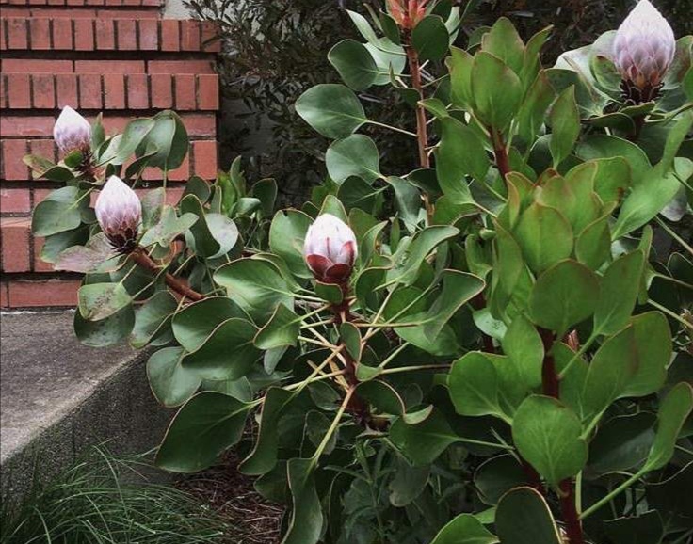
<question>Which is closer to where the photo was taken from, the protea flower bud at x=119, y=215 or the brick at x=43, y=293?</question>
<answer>The protea flower bud is closest.</answer>
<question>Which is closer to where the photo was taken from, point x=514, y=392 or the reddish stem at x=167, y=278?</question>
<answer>Point x=514, y=392 is closest.</answer>
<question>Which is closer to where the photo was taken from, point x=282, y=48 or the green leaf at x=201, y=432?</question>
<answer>The green leaf at x=201, y=432 is closest.</answer>
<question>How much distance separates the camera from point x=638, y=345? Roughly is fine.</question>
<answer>That's 147cm.</answer>
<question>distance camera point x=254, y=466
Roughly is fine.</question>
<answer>About 169cm from the camera.</answer>
